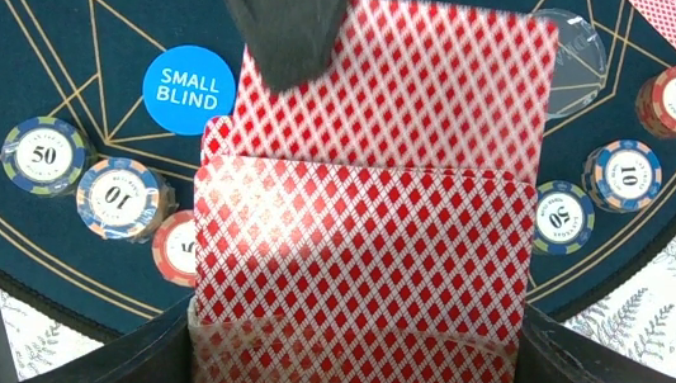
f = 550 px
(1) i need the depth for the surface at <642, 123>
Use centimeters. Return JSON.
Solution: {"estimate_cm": 32}
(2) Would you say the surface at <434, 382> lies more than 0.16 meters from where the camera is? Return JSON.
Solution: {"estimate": false}
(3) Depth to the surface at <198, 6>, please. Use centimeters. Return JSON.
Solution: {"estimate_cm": 32}
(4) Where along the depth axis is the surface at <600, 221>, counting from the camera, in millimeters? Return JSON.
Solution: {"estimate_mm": 317}
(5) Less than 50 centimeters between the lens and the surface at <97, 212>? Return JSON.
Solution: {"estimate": true}
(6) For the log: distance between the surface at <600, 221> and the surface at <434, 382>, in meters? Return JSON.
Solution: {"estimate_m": 0.28}
